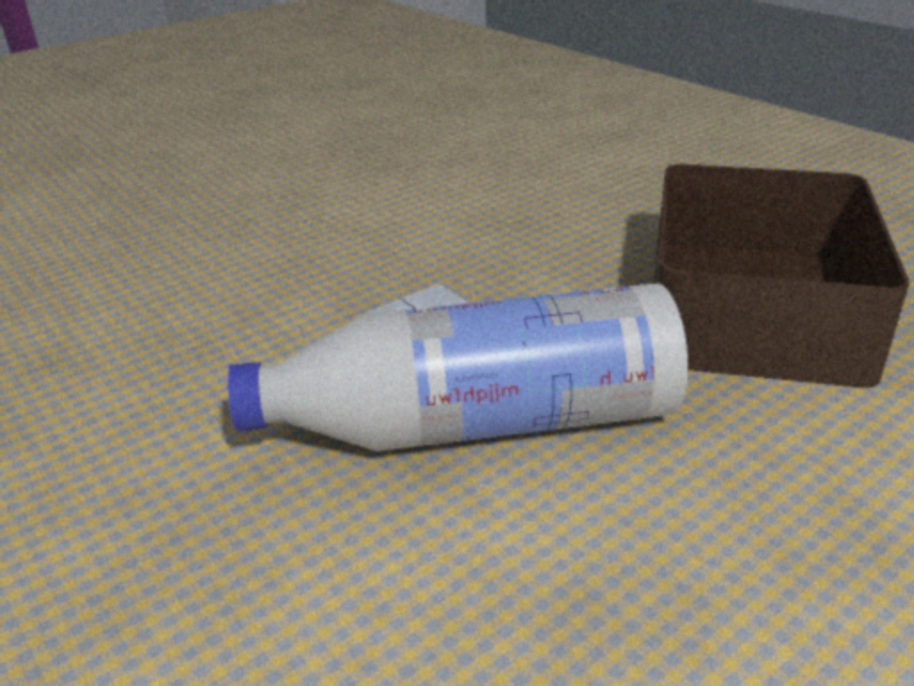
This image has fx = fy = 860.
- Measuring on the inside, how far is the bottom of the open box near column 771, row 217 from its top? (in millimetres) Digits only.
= 54
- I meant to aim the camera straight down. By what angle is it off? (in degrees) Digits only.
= 57
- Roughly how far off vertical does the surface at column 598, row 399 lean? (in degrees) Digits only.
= 2
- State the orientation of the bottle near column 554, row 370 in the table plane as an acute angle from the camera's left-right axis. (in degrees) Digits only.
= 9
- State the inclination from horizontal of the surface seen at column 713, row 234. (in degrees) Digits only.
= 90
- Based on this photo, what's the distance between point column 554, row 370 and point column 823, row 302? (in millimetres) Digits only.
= 141
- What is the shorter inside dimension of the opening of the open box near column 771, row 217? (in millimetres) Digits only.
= 110
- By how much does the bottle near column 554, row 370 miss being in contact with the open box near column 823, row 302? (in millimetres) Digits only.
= 10
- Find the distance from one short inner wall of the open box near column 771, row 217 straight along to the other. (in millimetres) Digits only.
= 136
